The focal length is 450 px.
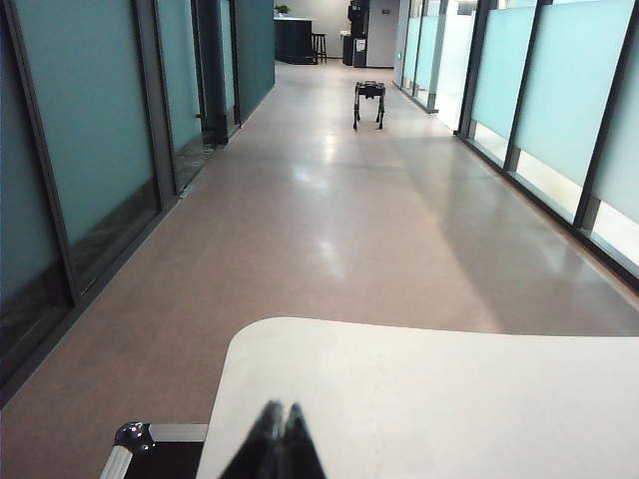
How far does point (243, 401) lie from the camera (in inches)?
13.17

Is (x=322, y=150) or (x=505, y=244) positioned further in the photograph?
(x=322, y=150)

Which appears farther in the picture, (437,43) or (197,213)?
(437,43)

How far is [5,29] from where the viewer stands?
53.74 inches

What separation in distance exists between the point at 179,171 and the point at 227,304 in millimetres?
1566

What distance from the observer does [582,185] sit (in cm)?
259.9

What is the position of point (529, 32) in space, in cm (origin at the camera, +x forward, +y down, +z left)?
(342.3, -156.8, -151.5)

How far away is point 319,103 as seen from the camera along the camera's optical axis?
607.9 cm

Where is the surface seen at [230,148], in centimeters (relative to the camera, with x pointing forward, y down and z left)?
(419.8, -85.9, 90.5)

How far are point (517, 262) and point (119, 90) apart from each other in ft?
6.93

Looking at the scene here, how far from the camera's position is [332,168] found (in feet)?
12.16

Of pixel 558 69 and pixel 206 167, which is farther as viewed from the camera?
pixel 206 167

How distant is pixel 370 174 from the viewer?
3592mm

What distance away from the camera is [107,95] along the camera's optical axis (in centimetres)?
203.0

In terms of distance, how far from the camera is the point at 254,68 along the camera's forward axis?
17.650 feet

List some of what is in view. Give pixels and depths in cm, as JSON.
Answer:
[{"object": "robot dog", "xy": [369, 91], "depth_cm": 521.7}, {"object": "white table", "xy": [449, 400], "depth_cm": 34.5}]

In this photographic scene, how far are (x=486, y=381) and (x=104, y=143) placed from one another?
2076 millimetres

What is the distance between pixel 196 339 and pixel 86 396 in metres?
0.39
